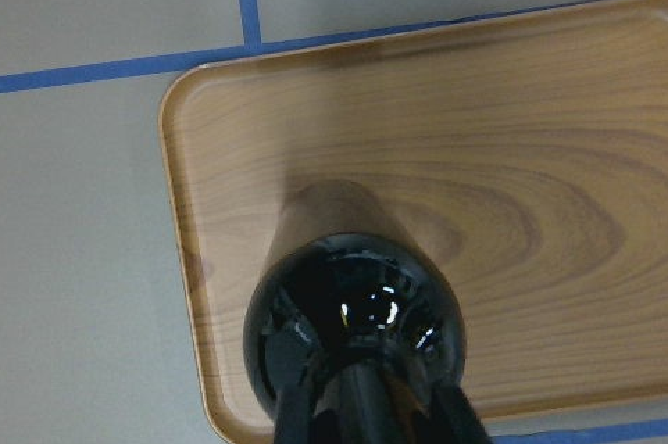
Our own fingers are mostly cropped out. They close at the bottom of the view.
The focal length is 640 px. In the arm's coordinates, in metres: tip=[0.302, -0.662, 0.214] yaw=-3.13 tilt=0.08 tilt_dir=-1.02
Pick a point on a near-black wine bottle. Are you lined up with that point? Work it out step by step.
Near-black wine bottle: pixel (353, 310)
Spot straight below the gripper: (371, 425)
Gap right in the image ≈ -0.005 m
Gap up in the image ≈ 0.023 m
Image right, in the arm's axes = (cos(yaw), sin(yaw)) = (cos(-3.13), sin(-3.13)) = (-1.000, -0.012)
Image up, in the arm's axes = (-sin(yaw), cos(yaw)) = (0.012, -1.000)
Move = gap right × image right + gap up × image up = -0.005 × (-1.000, -0.012) + 0.023 × (0.012, -1.000) = (0.005, -0.023) m
New position = tip + move = (0.302, -0.662) + (0.005, -0.023) = (0.307, -0.685) m
Distance to move = √(0.005² + (-0.023)²) = 0.024 m
Lined up (within 0.02 m)? 0.024 ≥ 0.02, so no
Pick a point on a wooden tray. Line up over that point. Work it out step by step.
Wooden tray: pixel (568, 179)
Spot straight below the gripper: (371, 425)
Gap right in the image ≈ 0.119 m
Gap up in the image ≈ 0.058 m
Image right, in the arm's axes = (cos(yaw), sin(yaw)) = (cos(-3.13), sin(-3.13)) = (-1.000, -0.012)
Image up, in the arm's axes = (-sin(yaw), cos(yaw)) = (0.012, -1.000)
Move = gap right × image right + gap up × image up = 0.119 × (-1.000, -0.012) + 0.058 × (0.012, -1.000) = (-0.118, -0.059) m
New position = tip + move = (0.302, -0.662) + (-0.118, -0.059) = (0.184, -0.721) m
Distance to move = √((-0.118)² + (-0.059)²) = 0.132 m
Already lined up (within 0.02 m)? 0.132 ≥ 0.02, so no
